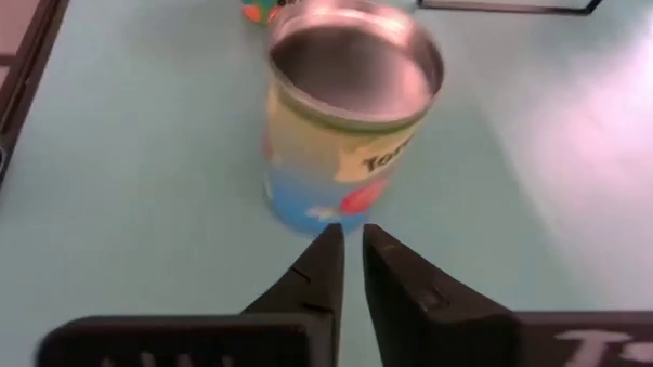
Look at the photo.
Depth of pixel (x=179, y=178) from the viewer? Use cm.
19.6 cm from the camera.
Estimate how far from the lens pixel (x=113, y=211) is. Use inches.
Estimated at 7.1 in.
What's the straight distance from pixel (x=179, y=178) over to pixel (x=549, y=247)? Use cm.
That's roughly 22.1 cm.
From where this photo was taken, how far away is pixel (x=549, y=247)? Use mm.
About 211 mm.
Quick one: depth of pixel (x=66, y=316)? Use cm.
15.3 cm.
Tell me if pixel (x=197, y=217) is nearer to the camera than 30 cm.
Yes.
